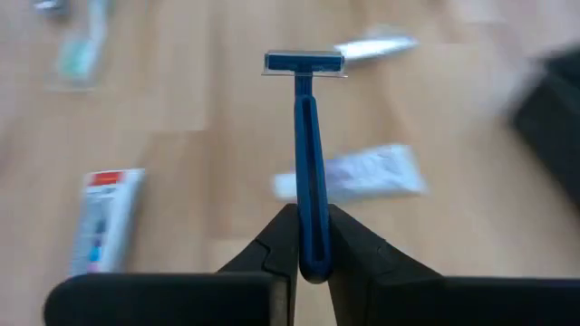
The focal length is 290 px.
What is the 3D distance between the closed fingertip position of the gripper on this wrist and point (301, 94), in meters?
0.05

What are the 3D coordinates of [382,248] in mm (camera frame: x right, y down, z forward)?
(23, 20, 70)

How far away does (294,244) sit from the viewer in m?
0.07

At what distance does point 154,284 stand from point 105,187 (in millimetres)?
178

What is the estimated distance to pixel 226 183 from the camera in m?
0.20

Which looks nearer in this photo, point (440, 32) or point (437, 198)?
point (437, 198)

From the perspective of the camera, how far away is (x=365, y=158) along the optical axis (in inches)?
7.64

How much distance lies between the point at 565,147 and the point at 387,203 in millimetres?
121

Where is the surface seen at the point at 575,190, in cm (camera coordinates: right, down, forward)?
(19.5, 1.8, 19.7)

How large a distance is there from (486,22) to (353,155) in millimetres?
206

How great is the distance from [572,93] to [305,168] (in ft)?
0.59

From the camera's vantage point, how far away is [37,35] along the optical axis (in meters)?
0.24

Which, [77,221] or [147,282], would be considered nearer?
[147,282]

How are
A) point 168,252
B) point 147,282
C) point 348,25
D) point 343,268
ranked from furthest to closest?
point 348,25, point 168,252, point 343,268, point 147,282

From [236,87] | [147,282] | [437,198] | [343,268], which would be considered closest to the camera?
[147,282]

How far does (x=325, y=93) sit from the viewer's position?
0.23m

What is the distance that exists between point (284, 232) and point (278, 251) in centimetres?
1.1

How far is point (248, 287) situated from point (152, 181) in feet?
0.59

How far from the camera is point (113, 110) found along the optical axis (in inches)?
8.39

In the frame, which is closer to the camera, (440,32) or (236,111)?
(236,111)

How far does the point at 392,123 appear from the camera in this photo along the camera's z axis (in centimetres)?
22.1

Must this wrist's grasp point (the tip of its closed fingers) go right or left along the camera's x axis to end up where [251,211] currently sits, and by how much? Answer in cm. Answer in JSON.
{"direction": "left", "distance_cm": 3.3}

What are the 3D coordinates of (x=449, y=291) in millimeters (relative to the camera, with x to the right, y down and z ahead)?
(19, 15, 33)

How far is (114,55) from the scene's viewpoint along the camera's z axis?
23.3 cm

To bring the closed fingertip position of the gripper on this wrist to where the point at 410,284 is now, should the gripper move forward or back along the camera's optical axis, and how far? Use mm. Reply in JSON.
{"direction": "back", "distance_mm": 67}

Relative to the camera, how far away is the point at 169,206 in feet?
0.61

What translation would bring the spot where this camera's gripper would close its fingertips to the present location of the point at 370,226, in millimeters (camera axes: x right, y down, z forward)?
(43, 22, 79)
